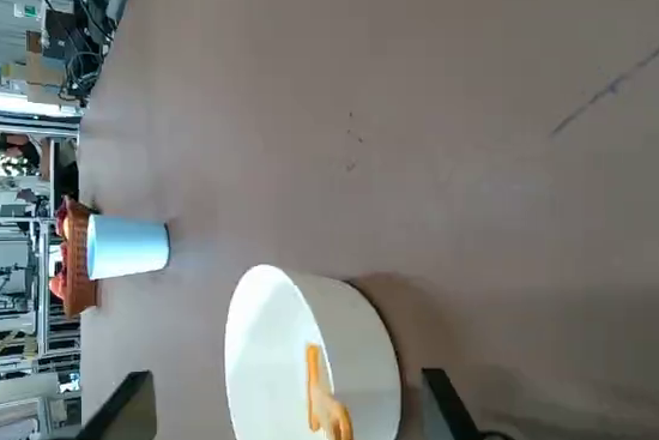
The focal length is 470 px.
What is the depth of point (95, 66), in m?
1.154
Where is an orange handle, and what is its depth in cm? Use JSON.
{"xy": [327, 413], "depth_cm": 19.0}
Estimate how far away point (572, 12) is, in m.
0.149
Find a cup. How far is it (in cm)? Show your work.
Location: (121, 245)
Edge pixels: (128, 218), (128, 273)
Span in pixels = 273 − 218 = 55 px
Real span ≈ 6.4 cm
Depth = focal length × real span / span in pixels = 470 × 6.4 / 55 = 54.7 cm
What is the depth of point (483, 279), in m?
0.178
